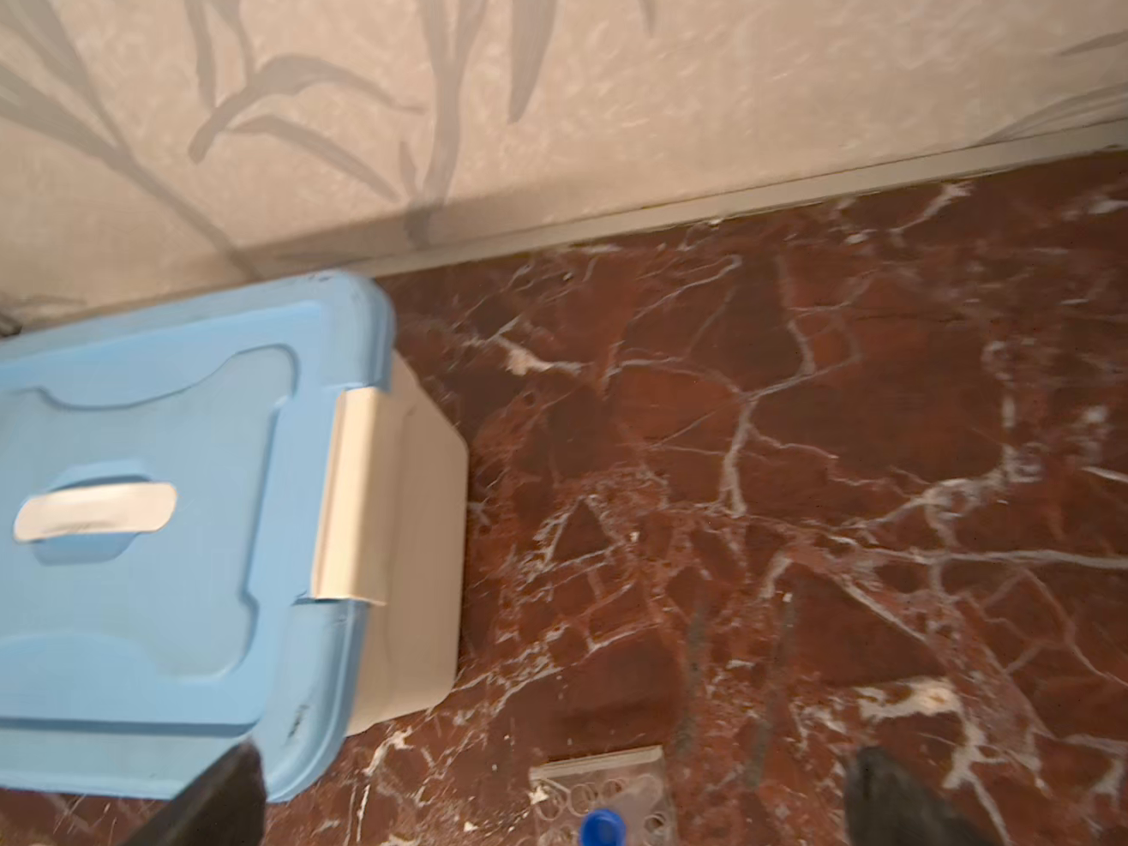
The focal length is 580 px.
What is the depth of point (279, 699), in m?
0.239
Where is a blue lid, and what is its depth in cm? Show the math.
Location: (164, 634)
Endpoints: (83, 791), (130, 314)
Apparent size = √((130 - 83)² + (791 - 314)²) = 479 px
True size ≈ 24.1 cm
Distance = focal length × true size / apparent size = 580 × 24.1 / 479 = 29.2 cm
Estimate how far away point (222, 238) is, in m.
0.583
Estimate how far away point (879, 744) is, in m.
0.324
